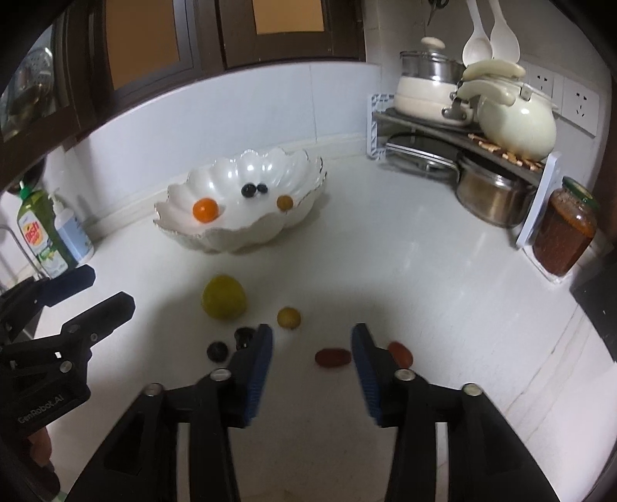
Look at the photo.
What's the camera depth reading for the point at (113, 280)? 29.9cm.
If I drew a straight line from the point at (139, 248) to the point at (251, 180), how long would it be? 25.4cm.
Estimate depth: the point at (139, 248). 35.5cm.
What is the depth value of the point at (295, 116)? 44.4cm.
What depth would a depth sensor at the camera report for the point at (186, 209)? 37.3cm.
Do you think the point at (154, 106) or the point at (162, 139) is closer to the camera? The point at (154, 106).
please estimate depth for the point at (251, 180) 43.3cm.
